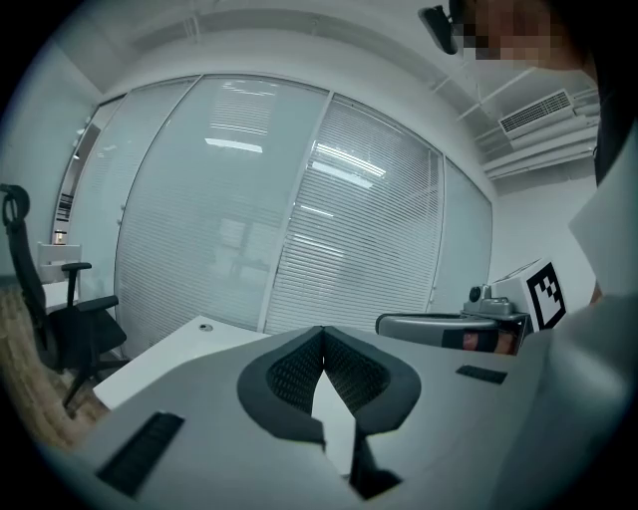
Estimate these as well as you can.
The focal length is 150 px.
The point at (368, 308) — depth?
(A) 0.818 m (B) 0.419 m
(A) 0.818 m
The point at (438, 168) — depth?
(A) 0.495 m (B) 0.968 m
(B) 0.968 m
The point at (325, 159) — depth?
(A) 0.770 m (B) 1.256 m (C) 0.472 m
(A) 0.770 m
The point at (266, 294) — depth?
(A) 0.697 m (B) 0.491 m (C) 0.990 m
(A) 0.697 m
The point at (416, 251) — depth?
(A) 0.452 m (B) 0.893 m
(B) 0.893 m
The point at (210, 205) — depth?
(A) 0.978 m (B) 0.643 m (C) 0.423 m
(B) 0.643 m
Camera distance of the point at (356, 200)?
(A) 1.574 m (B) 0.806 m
(B) 0.806 m
